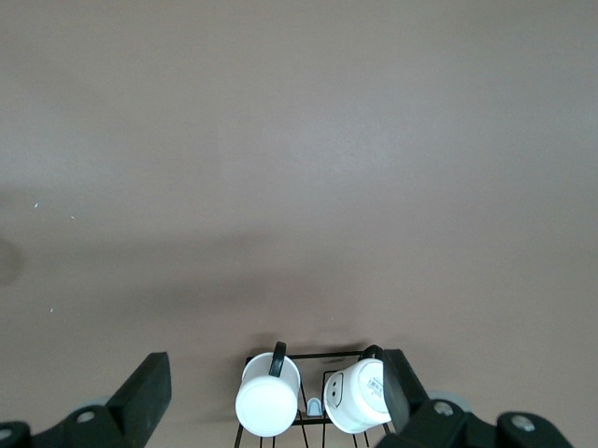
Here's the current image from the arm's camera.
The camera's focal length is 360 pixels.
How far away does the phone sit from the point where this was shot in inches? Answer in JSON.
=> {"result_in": null}
Give the pixel coordinates of a rack. Answer in JSON.
=> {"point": [312, 410]}
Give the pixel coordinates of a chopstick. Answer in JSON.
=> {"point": null}
